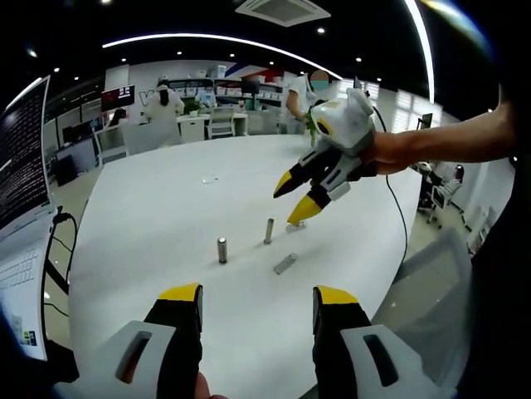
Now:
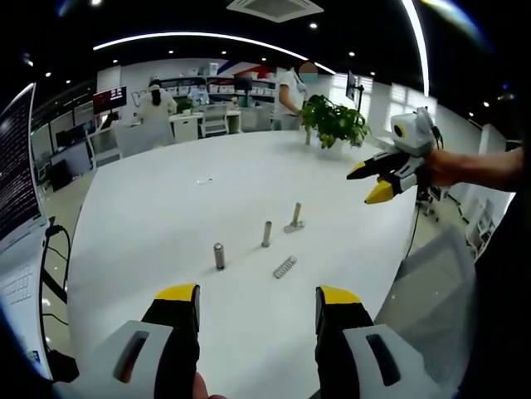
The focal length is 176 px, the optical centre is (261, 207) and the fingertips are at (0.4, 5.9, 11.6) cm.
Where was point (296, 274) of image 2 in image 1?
[296, 272]
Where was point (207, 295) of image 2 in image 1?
[210, 290]
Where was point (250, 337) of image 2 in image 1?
[249, 332]
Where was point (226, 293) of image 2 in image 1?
[228, 288]
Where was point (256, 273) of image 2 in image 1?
[258, 269]
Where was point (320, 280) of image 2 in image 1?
[320, 279]
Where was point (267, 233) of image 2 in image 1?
[269, 230]
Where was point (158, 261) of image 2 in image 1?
[163, 255]
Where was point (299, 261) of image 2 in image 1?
[300, 259]
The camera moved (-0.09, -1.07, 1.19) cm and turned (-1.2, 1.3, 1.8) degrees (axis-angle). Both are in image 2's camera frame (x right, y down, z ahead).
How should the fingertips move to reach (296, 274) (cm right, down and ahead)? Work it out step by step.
Match in image 1: (296, 272)
Lens distortion: small
With the camera's turn undone = (296, 272) rotated by (1.2, -1.3, -1.8) degrees = (294, 267)
Shift in y = 267 − 274 = -7 px, too small to triangulate
Depth by eye ≈ 29.2 cm
Right of the camera ≈ 6.2 cm
Down from the camera ≈ 11.9 cm
Offset = (right, down, depth) − fingertips = (6.2, 11.9, 29.2) − (0.4, 5.9, 11.6) = (5.8, 6.0, 17.6) cm
Is that point where the fingertips would close? no
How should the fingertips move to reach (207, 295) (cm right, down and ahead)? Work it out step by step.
Match in image 1: (210, 290)
Lens distortion: too large to triangulate
Depth by eye ≈ 24.5 cm
Right of the camera ≈ -8.4 cm
Down from the camera ≈ 13.9 cm
Offset = (right, down, depth) − fingertips = (-8.4, 13.9, 24.5) − (0.4, 5.9, 11.6) = (-8.8, 8.0, 12.9) cm
Is that point where the fingertips would close? no
